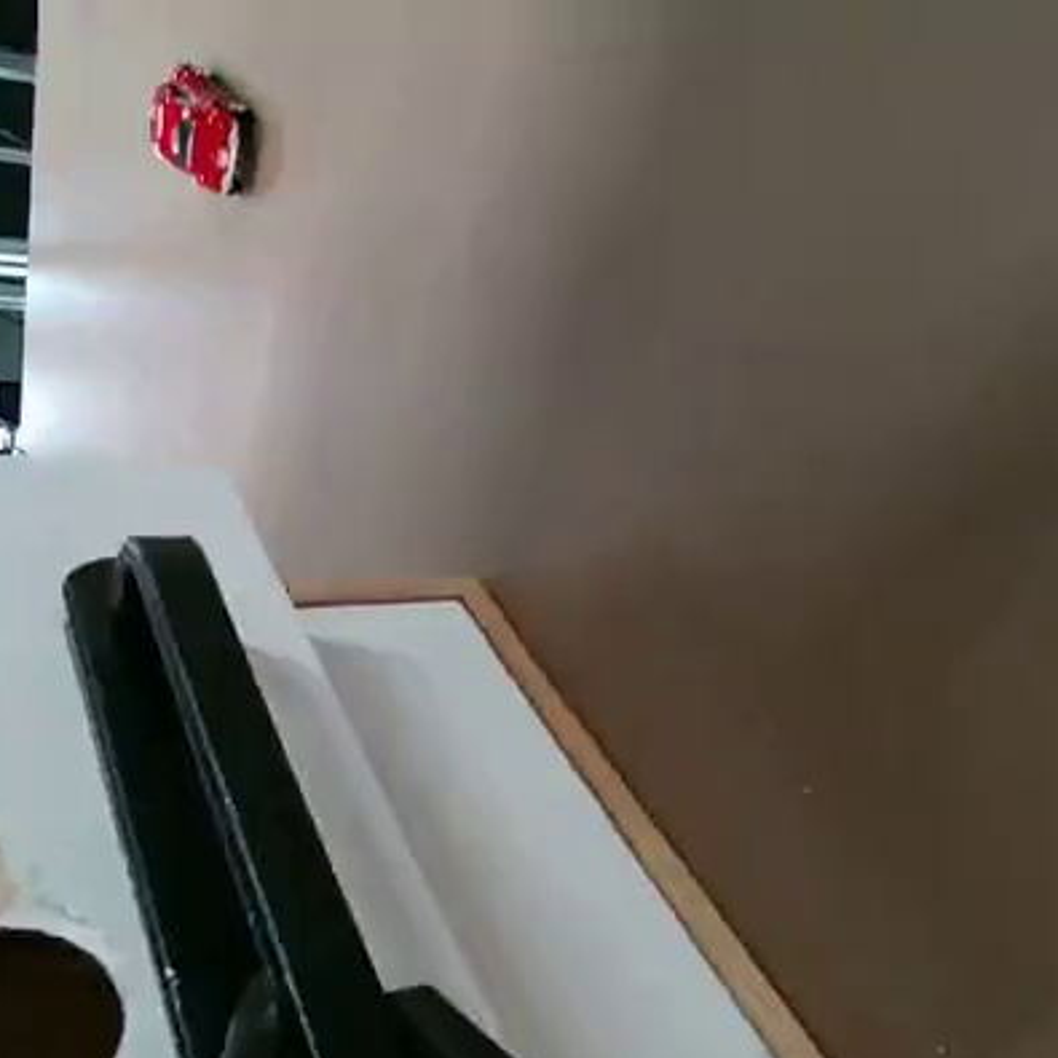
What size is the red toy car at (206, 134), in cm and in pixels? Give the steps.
Physical size ~ 7.5 cm
Opposite edges: (159, 87), (248, 176)
Apparent size = sqrt((248 - 159)**2 + (176 - 87)**2) = 126 px
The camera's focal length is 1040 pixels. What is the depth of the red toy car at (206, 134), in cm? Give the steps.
Depth = focal length * physical size / apparent size = 1040 * 7.5 / 126 = 61.9 cm
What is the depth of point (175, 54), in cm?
67.9
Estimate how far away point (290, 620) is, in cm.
25.1
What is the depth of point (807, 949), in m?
0.27
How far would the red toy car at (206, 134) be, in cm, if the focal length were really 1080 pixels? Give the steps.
Depth = focal length * physical size / apparent size = 1080 * 7.5 / 126 = 64.3 cm
